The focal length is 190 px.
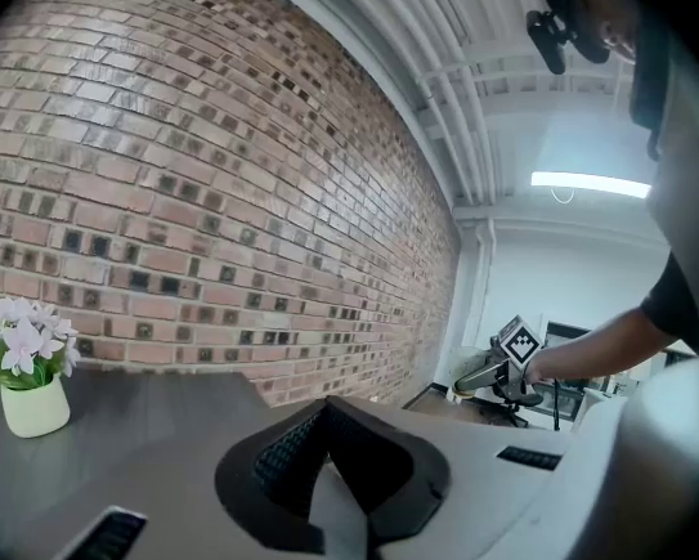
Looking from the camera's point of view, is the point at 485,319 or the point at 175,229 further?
the point at 485,319

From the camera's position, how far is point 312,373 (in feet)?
2.52

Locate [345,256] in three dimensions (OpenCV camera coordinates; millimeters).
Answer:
(-16, -102, 855)

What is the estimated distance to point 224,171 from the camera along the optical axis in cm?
44.2

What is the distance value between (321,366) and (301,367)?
0.11m

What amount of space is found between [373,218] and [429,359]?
2076 mm

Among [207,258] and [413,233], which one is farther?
[413,233]

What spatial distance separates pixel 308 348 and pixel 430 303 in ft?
5.13

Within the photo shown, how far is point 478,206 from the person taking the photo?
2208mm

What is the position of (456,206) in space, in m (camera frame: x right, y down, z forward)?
(1.412, -0.979, 2.382)

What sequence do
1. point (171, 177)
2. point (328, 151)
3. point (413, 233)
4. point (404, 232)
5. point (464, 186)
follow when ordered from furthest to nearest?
point (464, 186)
point (413, 233)
point (404, 232)
point (328, 151)
point (171, 177)

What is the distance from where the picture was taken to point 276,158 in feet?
1.82

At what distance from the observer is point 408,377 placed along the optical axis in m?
1.77

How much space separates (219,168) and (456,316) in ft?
10.59

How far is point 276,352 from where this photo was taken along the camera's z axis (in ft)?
2.05

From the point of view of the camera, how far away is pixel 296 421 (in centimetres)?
7.2

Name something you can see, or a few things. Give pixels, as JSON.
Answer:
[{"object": "strip light", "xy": [588, 182]}]

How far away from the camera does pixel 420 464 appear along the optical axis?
43 millimetres
